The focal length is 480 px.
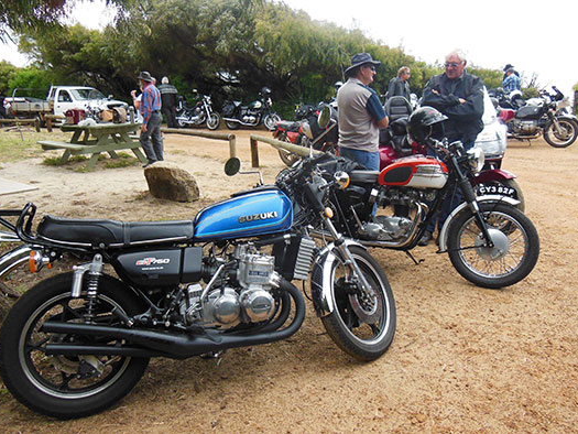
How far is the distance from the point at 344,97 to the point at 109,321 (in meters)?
3.15

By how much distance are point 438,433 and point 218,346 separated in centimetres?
112

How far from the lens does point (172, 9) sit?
18.2m

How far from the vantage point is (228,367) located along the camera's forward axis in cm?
278

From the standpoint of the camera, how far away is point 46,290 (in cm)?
225

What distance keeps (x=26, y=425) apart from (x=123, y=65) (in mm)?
21752

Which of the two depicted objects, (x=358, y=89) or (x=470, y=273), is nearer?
(x=470, y=273)

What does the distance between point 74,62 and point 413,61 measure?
54.1 ft

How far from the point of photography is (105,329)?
2.30 m

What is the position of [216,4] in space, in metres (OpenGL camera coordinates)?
(-2.72, 7.93, -18.00)

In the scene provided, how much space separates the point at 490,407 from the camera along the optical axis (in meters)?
2.38

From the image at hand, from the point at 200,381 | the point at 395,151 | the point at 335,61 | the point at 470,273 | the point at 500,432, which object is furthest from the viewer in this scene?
the point at 335,61

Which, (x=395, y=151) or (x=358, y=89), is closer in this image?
(x=358, y=89)

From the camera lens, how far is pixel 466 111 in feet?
16.0

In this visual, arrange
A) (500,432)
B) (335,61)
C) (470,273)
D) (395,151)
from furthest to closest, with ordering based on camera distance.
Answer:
(335,61)
(395,151)
(470,273)
(500,432)

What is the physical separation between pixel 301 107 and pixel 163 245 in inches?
483

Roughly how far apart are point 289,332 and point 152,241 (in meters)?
0.87

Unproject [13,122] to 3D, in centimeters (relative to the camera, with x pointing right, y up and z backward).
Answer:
(-1096, 375, -1914)

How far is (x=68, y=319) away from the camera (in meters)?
2.37

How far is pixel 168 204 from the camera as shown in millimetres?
6151

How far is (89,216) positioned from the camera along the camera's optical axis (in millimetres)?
5587

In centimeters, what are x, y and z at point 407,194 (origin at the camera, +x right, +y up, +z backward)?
(99, 19, -400)
